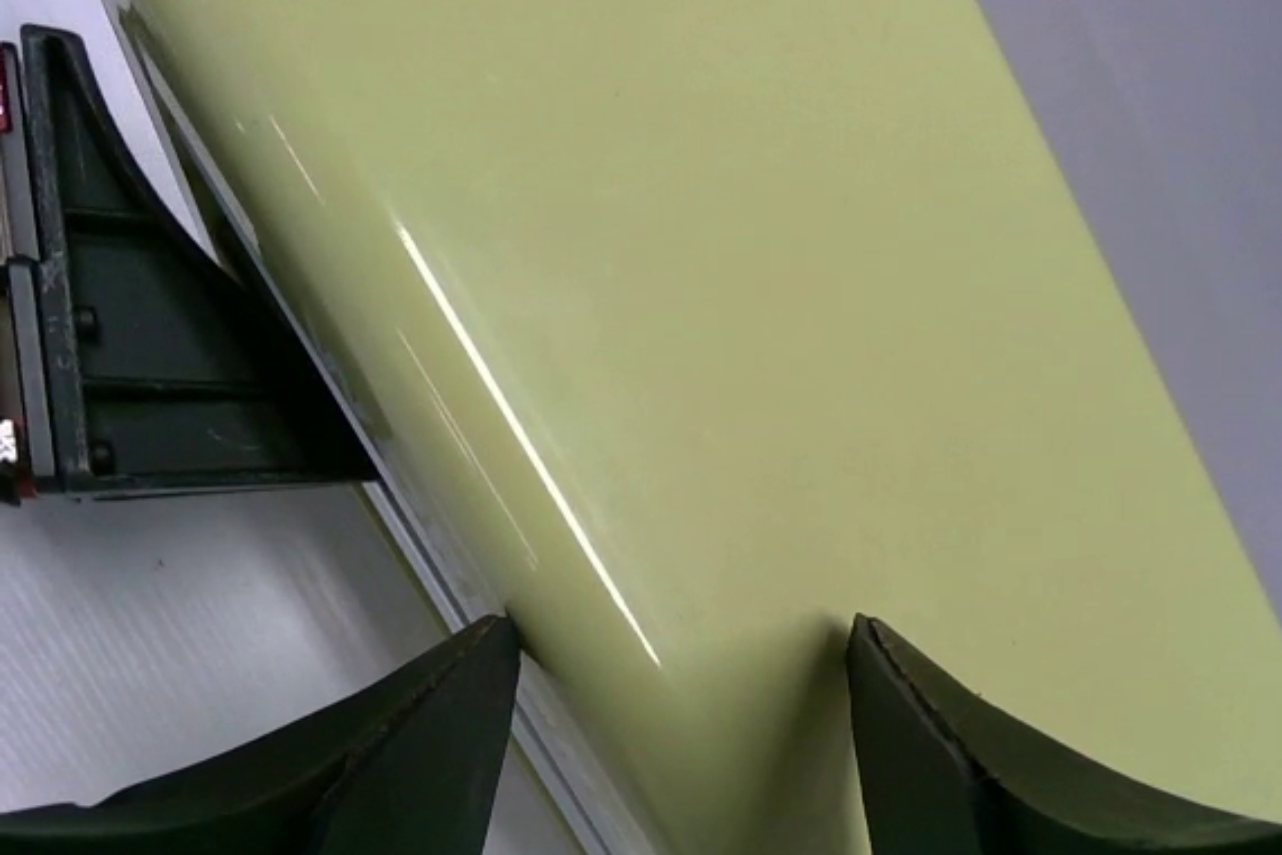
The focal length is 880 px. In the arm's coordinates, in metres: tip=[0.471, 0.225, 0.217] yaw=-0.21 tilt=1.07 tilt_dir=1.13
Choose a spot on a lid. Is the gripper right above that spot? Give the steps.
Lid: pixel (742, 281)
Going straight down, the gripper lands at: (682, 638)
Error right in the picture ≈ 0.005 m
Error up in the picture ≈ 0.060 m
Picture right, in the arm's axes = (cos(yaw), sin(yaw)) = (cos(-0.21), sin(-0.21)) = (0.978, -0.208)
Picture up, in the arm's axes = (-sin(yaw), cos(yaw)) = (0.208, 0.978)
Move = error right · picture right + error up · picture up = 0.005 · (0.978, -0.208) + 0.060 · (0.208, 0.978) = (0.017, 0.058) m
Goal = tip + move = (0.471, 0.225) + (0.017, 0.058) = (0.488, 0.283) m
Distance to move = √(0.017² + 0.058²) = 0.060 m
Lined up (within 0.02 m)? 0.060 ≥ 0.02, so no
